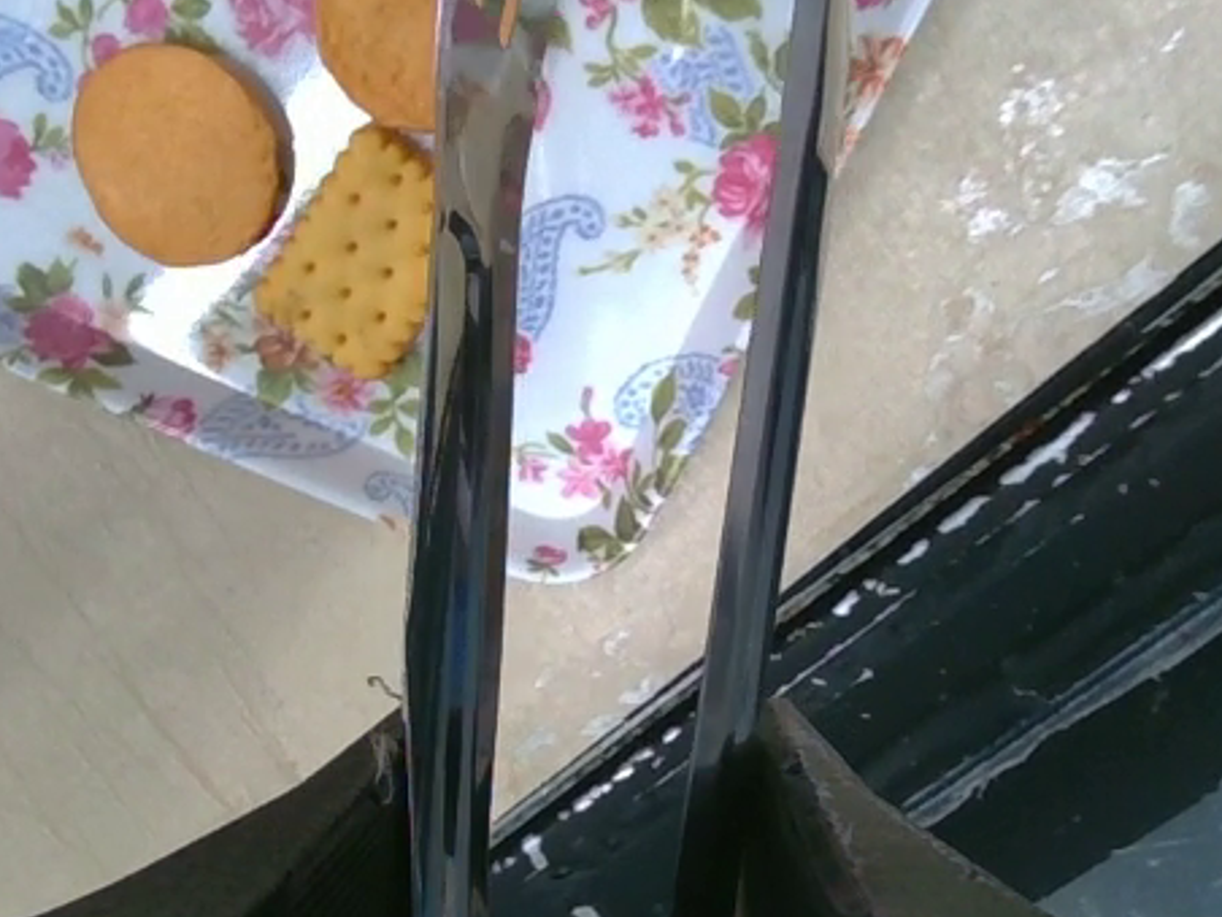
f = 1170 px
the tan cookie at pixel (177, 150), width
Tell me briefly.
Approximately 4.1 centimetres.
